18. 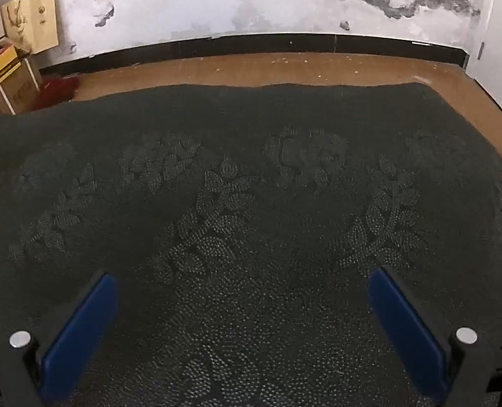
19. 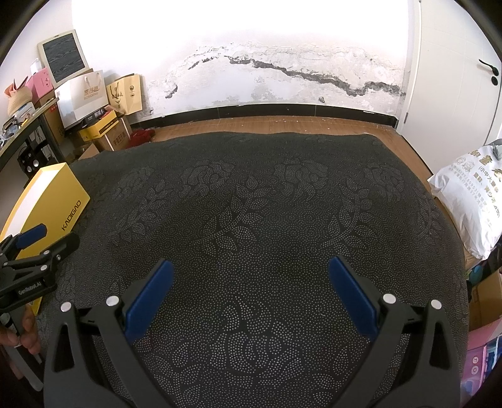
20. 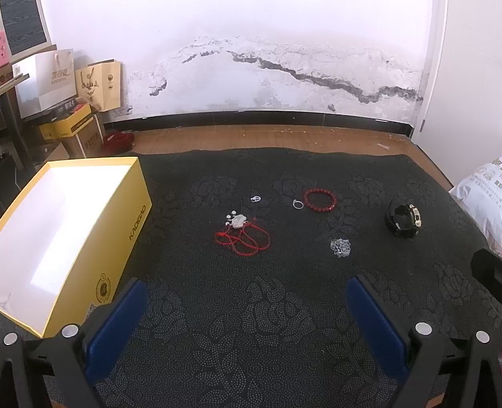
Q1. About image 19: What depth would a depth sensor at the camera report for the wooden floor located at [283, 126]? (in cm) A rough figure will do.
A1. 131

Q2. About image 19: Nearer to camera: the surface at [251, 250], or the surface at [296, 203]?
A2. surface at [251, 250]

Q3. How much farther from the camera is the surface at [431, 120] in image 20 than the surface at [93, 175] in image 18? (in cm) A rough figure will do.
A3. 108

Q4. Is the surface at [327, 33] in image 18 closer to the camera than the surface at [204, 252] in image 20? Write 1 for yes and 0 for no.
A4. 0

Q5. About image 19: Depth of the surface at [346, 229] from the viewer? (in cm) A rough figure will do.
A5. 23

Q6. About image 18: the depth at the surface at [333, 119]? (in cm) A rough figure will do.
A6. 35

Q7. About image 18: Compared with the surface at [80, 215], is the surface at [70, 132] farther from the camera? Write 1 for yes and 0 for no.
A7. 1

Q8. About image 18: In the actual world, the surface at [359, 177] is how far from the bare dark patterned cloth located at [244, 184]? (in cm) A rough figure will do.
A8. 11

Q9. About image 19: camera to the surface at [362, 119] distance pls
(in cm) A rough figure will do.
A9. 135

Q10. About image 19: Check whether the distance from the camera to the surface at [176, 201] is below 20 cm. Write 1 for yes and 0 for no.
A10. 0

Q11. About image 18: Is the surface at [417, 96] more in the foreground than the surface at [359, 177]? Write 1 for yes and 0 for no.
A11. 0

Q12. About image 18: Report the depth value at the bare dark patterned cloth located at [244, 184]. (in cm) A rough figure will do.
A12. 29

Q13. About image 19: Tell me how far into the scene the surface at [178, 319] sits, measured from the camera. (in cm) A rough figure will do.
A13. 17

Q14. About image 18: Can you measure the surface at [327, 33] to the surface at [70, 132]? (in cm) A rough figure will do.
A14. 138

